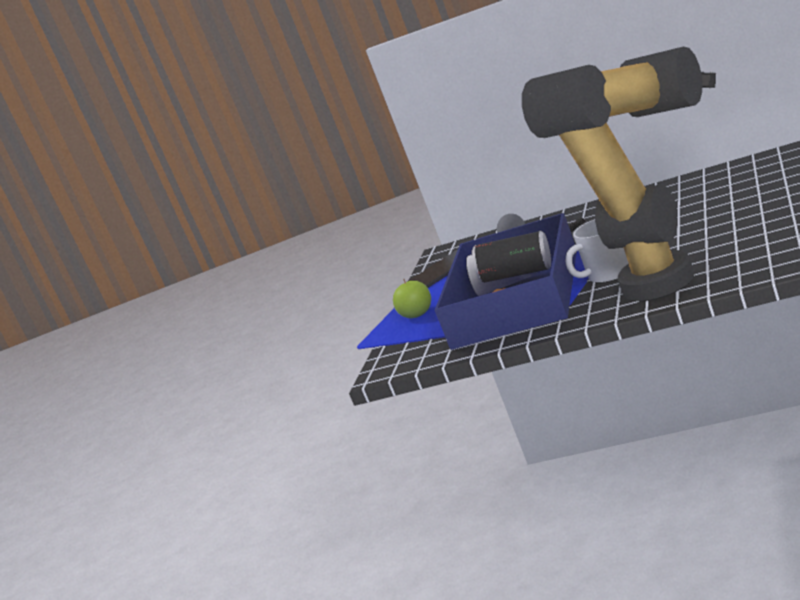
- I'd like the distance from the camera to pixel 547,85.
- The depth is 170 centimetres.
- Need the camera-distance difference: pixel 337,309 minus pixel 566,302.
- Pixel 337,309 is farther by 257 centimetres.
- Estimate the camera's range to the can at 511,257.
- The can at 511,257 sits about 201 centimetres away.
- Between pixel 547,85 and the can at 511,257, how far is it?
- Estimated: 39 centimetres.
